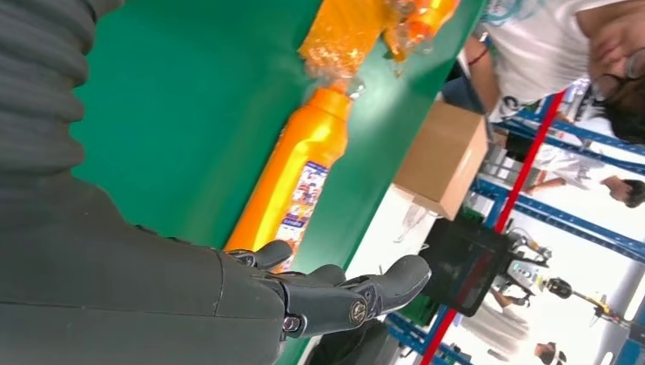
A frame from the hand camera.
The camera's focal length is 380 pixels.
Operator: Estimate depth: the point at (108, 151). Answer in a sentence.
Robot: The range from the camera to the point at (108, 151) is 30.4 cm.
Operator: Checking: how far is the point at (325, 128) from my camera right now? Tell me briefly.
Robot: The depth at the point at (325, 128) is 41.9 cm.
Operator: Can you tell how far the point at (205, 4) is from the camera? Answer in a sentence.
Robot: In camera coordinates, the point at (205, 4) has a depth of 31.7 cm.
